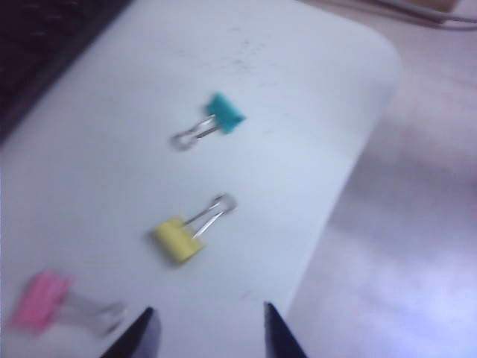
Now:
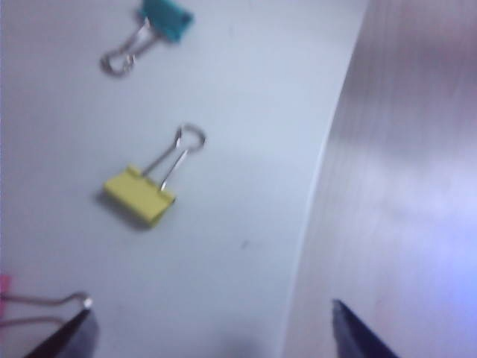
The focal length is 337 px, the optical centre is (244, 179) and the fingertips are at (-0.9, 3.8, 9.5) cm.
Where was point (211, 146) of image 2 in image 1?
[238, 213]
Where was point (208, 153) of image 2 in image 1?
[235, 217]
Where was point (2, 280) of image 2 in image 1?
[64, 282]
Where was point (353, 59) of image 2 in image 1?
[356, 167]
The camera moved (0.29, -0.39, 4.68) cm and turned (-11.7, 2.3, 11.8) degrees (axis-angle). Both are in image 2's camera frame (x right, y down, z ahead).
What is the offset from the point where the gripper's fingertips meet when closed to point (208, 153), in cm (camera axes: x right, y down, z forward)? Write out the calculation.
Match in image 1: (235, 217)
Lens distortion: small
Corrected for the turn = (235, 217) rotated by (11.7, -2.3, -11.8) degrees = (222, 151)
Shift in x = 222 − 208 = 14 px
Pixels from centre = 222 − 244 = -22 px
Depth = (focal length × move right − pixels from centre × move ahead) / shift = (337 × 0.29 − (-22) × 4.68) / 14 = (97.73 − (-102.96)) / 14 = 200.69 / 14 = 14.3 cm
Right of the camera = (x − centre x) × depth / focal length = (208 − 244) × 14.3 / 337 = -1.5 cm
Down from the camera = (y − centre y) × depth / focal length = (153 − 179) × 14.3 / 337 = -1.1 cm
Offset = (right, down, depth) − fingertips = (-1.5, -1.1, 14.3) − (-0.9, 3.8, 9.5) = (-0.6, -4.9, 4.8) cm
Is that point where the fingertips would close? no
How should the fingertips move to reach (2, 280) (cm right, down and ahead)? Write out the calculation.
Match in image 1: (64, 282)
Lens distortion: small
Corrected for the turn = (64, 282) rotated by (11.7, -2.3, -11.8) degrees = (73, 246)
Shift in x = 73 − 2 = 71 px
Pixels from centre = 73 − 244 = -171 px
Depth = (focal length × move right − pixels from centre × move ahead) / shift = (337 × 0.29 − (-171) × 4.68) / 71 = (97.73 − (-800.28)) / 71 = 898.01 / 71 = 12.6 cm
Right of the camera = (x − centre x) × depth / focal length = (2 − 244) × 12.6 / 337 = -9.0 cm
Down from the camera = (y − centre y) × depth / focal length = (280 − 179) × 12.6 / 337 = 3.8 cm
Offset = (right, down, depth) − fingertips = (-9.0, 3.8, 12.6) − (-0.9, 3.8, 9.5) = (-8.1, 0.0, 3.1) cm
Is that point where the fingertips would close? no
